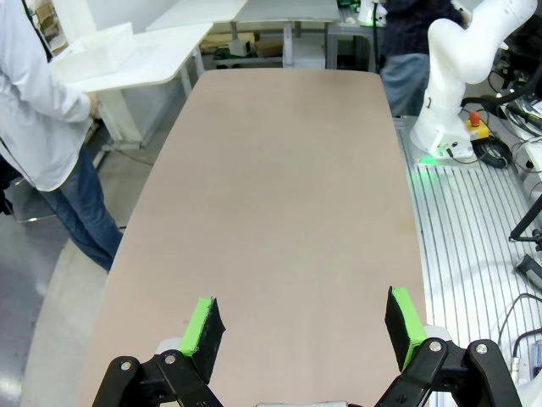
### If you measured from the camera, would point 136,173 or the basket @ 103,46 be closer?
The basket @ 103,46 is the nearer one.

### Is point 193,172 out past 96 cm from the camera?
nope

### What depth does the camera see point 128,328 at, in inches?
I'd say 19.0 in.

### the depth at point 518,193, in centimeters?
Somewhere near 76.5 cm.

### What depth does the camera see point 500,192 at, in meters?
Depth: 0.774 m.

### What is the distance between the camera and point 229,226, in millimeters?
601 mm.

